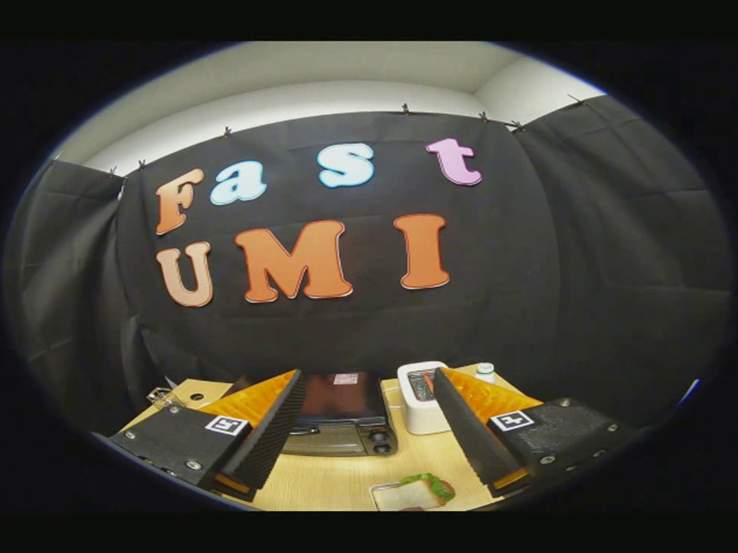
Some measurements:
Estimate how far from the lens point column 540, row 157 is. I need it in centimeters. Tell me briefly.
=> From the lens, point column 540, row 157 is about 71.0 cm away.
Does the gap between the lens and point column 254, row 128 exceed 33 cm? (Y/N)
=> Y
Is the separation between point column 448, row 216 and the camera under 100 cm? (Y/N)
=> Y
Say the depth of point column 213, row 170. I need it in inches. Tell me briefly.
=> From the lens, point column 213, row 170 is about 27.9 in away.
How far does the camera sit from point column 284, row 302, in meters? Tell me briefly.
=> Point column 284, row 302 sits 0.770 m from the camera.
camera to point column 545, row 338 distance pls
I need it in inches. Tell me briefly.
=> The depth of point column 545, row 338 is 31.5 in.
